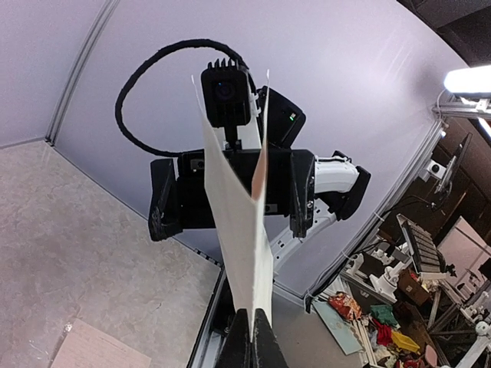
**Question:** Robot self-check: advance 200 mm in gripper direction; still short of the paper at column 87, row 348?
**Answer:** No

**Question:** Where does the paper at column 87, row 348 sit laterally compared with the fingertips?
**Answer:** 9.4 in left

